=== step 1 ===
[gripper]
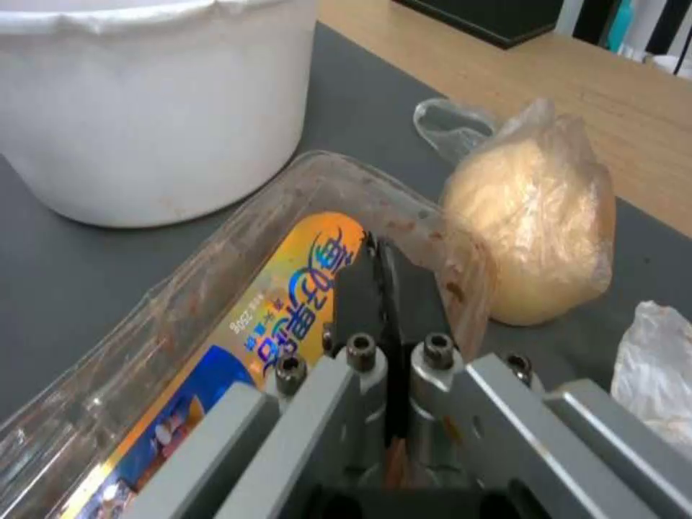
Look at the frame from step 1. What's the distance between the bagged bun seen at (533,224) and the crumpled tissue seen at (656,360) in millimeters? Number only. 57
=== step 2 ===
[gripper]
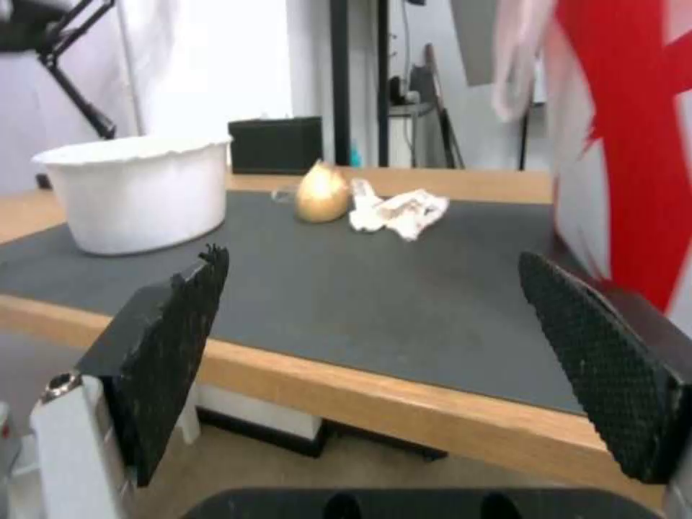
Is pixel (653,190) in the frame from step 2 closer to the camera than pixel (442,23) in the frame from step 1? Yes
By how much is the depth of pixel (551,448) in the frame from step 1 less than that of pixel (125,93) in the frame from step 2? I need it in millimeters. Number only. 994
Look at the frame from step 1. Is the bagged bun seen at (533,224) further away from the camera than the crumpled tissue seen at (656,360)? Yes
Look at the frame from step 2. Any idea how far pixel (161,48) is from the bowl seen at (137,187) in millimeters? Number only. 794
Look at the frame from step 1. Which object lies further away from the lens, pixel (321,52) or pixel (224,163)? pixel (321,52)
